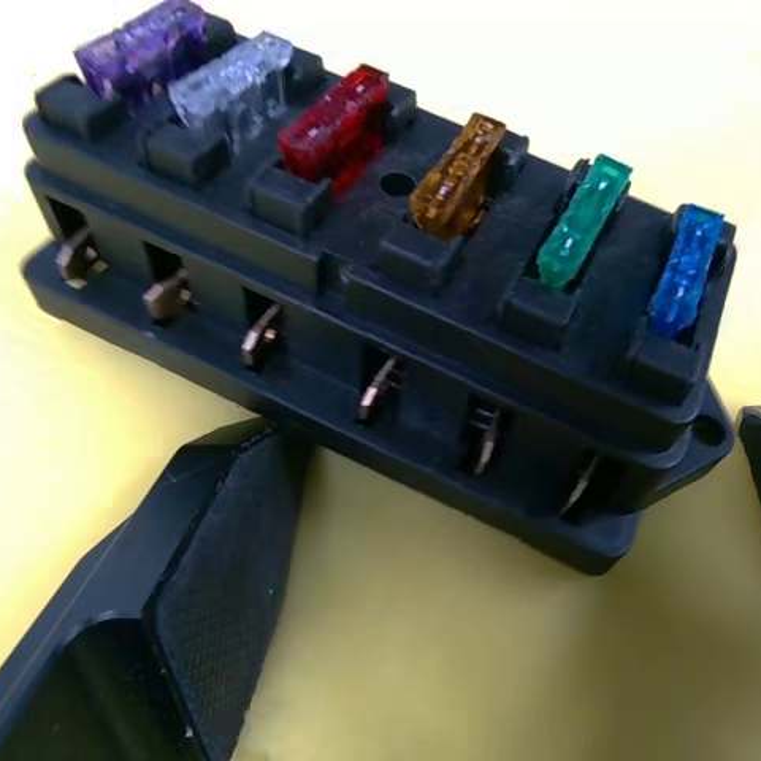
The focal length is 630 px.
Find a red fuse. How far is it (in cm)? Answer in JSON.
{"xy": [335, 138], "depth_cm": 7.5}
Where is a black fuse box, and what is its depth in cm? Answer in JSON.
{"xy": [536, 408], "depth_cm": 7.3}
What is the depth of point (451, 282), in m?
0.07
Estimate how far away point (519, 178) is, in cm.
8.5
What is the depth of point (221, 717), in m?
0.06
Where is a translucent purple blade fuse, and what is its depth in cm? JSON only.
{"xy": [680, 286], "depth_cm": 7.1}
